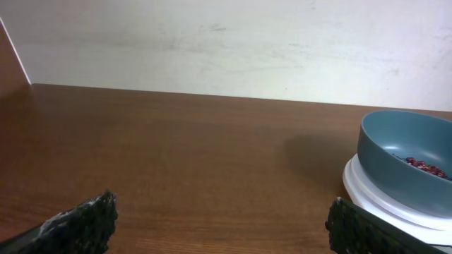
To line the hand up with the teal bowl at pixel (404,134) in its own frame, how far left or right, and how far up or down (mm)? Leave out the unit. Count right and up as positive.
(277, -93)

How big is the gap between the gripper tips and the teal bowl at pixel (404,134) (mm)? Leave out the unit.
380

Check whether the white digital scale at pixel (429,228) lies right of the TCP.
yes

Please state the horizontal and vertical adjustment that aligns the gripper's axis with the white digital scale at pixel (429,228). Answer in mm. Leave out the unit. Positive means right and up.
(234, -148)

